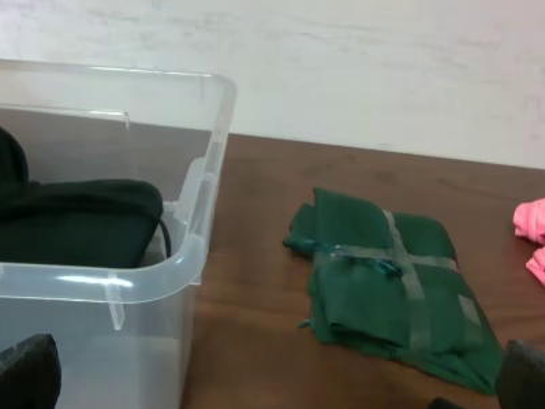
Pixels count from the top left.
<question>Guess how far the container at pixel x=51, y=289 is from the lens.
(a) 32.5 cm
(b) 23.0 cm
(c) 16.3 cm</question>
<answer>c</answer>
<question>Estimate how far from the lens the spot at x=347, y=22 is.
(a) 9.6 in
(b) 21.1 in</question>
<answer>b</answer>
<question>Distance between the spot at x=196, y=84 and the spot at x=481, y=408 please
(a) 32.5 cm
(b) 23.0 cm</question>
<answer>a</answer>
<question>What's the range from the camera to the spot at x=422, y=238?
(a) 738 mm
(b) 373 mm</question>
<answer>b</answer>
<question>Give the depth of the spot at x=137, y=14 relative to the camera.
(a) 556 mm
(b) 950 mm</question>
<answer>a</answer>
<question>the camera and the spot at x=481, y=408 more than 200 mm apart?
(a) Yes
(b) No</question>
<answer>a</answer>
